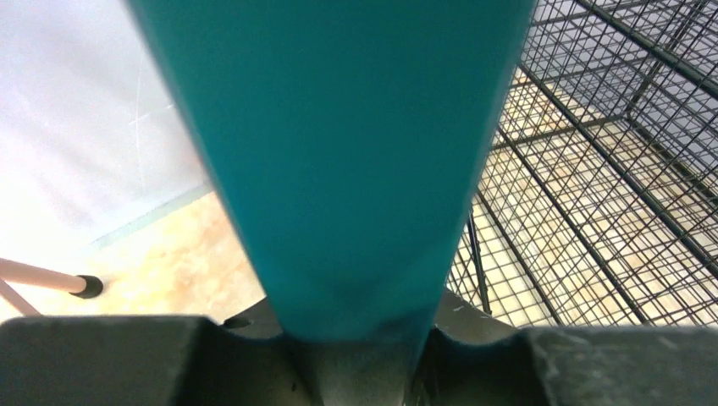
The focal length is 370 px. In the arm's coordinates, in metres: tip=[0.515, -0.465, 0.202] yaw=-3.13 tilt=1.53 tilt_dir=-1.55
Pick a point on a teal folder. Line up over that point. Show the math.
Teal folder: pixel (339, 152)
Going straight down, the gripper lands at: (373, 362)
Gap right in the picture ~ 0.001 m
Gap up in the picture ~ -0.045 m (measured in the arm's xy plane; from this camera angle, the point appears above the landing spot)
Picture right, in the arm's axes = (cos(yaw), sin(yaw)) = (cos(-3.13), sin(-3.13)) = (-1.000, -0.012)
Picture up, in the arm's axes = (-sin(yaw), cos(yaw)) = (0.012, -1.000)
Move = gap right * picture right + gap up * picture up = 0.001 * (-1.000, -0.012) + (-0.045) * (0.012, -1.000) = (-0.002, 0.045) m
Target = tip + move = (0.515, -0.465) + (-0.002, 0.045) = (0.513, -0.420) m
Distance to move = sqrt((-0.002)**2 + 0.045**2) = 0.045 m
Already lined up (within 0.02 m)? 0.045 >= 0.02, so no
